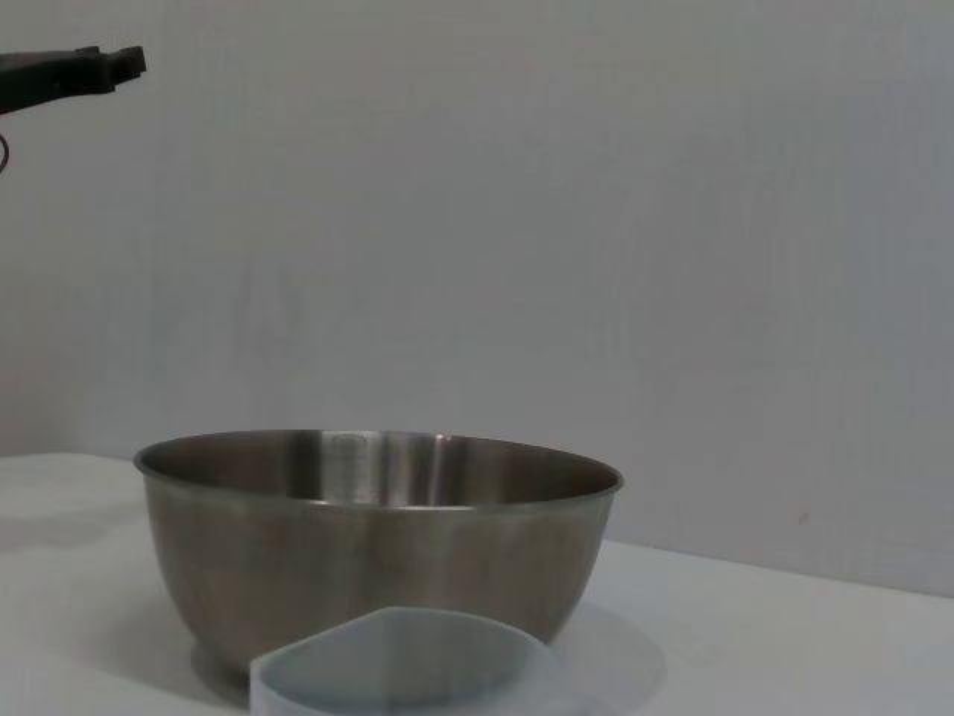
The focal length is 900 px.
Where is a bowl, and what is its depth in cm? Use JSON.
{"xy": [292, 533], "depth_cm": 35.1}
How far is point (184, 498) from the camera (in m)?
0.367
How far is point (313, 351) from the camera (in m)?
0.789
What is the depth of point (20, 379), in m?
0.945
